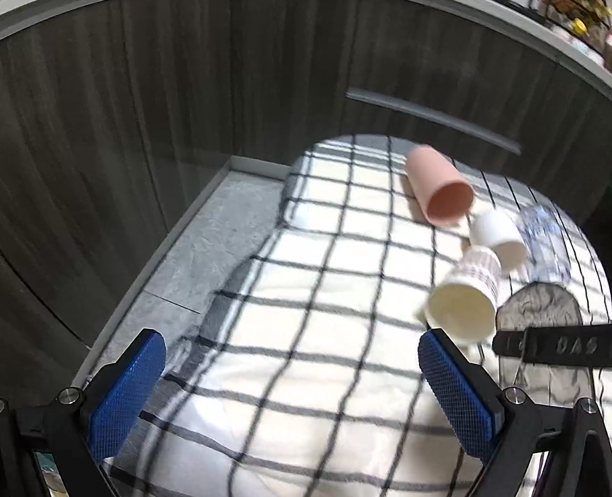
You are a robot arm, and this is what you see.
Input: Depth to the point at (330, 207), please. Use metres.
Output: around 0.376 metres
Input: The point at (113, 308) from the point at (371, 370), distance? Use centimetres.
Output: around 65.9 centimetres
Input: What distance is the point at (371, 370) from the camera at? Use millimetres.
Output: around 246 millimetres
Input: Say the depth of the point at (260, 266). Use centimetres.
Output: around 30.5 centimetres
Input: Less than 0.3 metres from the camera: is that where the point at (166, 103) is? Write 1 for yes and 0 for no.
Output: 0
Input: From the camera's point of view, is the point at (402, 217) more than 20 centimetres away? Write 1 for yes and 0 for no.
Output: 1
